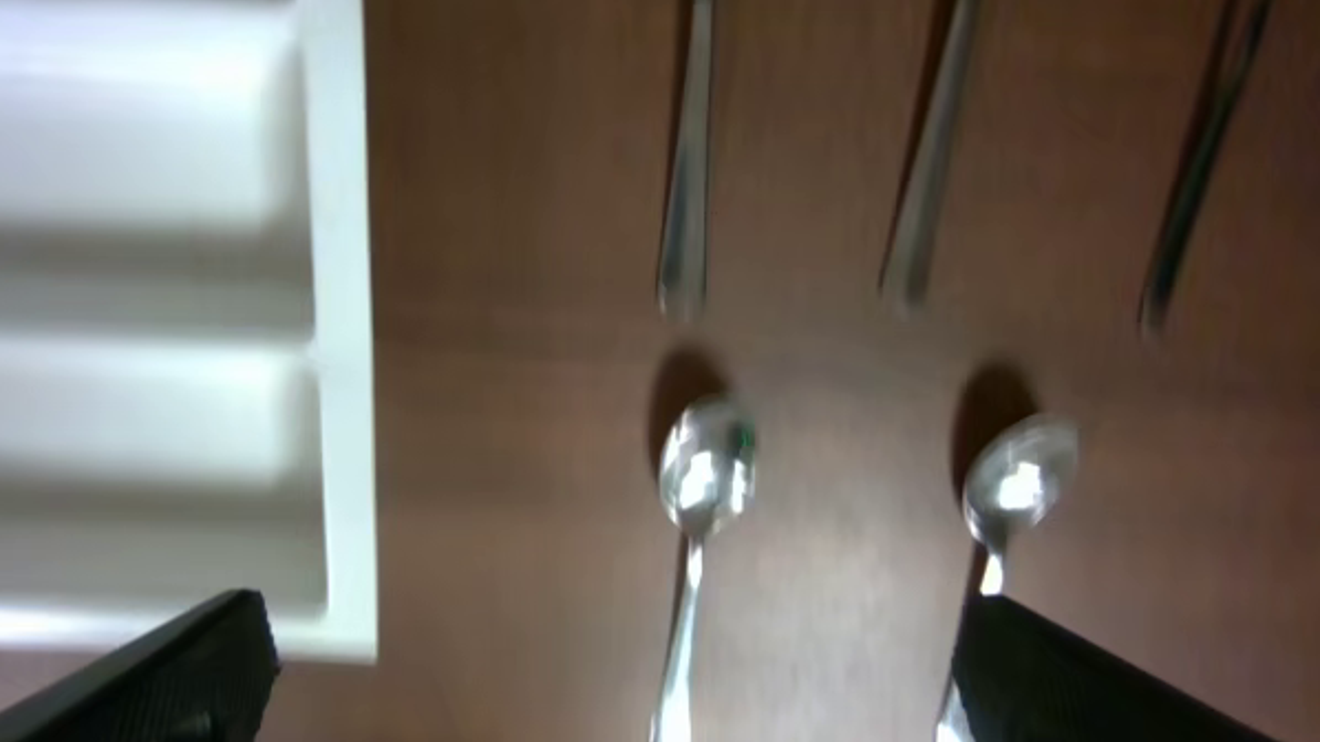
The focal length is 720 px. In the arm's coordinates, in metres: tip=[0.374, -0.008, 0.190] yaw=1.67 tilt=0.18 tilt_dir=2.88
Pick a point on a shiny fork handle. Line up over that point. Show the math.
Shiny fork handle: pixel (685, 219)
Spot straight below the gripper: (579, 322)
Offset right in the image ≈ 0.041 m
Offset up in the image ≈ 0.041 m
Image right, in the arm's axes = (cos(yaw), sin(yaw)) = (cos(1.67), sin(1.67)) = (-0.099, 0.995)
Image up, in the arm's axes = (-sin(yaw), cos(yaw)) = (-0.995, -0.099)
Move = offset right * image right + offset up * image up = 0.041 * (-0.099, 0.995) + 0.041 * (-0.995, -0.099) = (-0.045, 0.037) m
Goal = tip + move = (0.374, -0.008) + (-0.045, 0.037) = (0.329, 0.029) m
Length of the move = sqrt((-0.045)^2 + 0.037^2) = 0.058 m
Lined up before moving (within 0.02 m)? 0.058 >= 0.02, so no
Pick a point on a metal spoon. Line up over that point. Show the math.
Metal spoon: pixel (709, 447)
Spot straight below the gripper: (579, 322)
Offset right in the image ≈ 0.052 m
Offset up in the image ≈ -0.050 m
Image right, in the arm's axes = (cos(yaw), sin(yaw)) = (cos(1.67), sin(1.67)) = (-0.099, 0.995)
Image up, in the arm's axes = (-sin(yaw), cos(yaw)) = (-0.995, -0.099)
Move = offset right * image right + offset up * image up = 0.052 * (-0.099, 0.995) + (-0.050) * (-0.995, -0.099) = (0.045, 0.057) m
Goal = tip + move = (0.374, -0.008) + (0.045, 0.057) = (0.419, 0.049) m
Length of the move = sqrt(0.045^2 + 0.057^2) = 0.073 m
Lined up before moving (within 0.02 m)? 0.073 >= 0.02, so no
